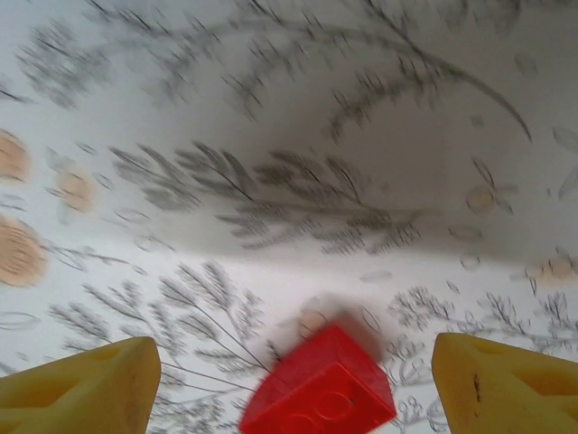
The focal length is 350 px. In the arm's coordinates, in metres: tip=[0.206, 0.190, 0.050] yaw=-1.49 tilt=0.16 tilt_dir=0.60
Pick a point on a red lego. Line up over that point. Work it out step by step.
Red lego: pixel (328, 388)
Where the gripper would land: (303, 282)
Offset right in the image ≈ 0.010 m
Offset up in the image ≈ -0.027 m
Image right, in the arm's axes = (cos(yaw), sin(yaw)) = (cos(-1.49), sin(-1.49)) = (0.081, -0.997)
Image up, in the arm's axes = (-sin(yaw), cos(yaw)) = (0.997, 0.081)
Move = offset right * image right + offset up * image up = 0.010 * (0.081, -0.997) + (-0.027) * (0.997, 0.081) = (-0.026, -0.012) m
New position = tip + move = (0.206, 0.190) + (-0.026, -0.012) = (0.180, 0.178) m
Length of the move = sqrt((-0.026)^2 + (-0.012)^2) = 0.029 m
Lined up before moving (within 0.02 m)? 0.029 >= 0.02, so no
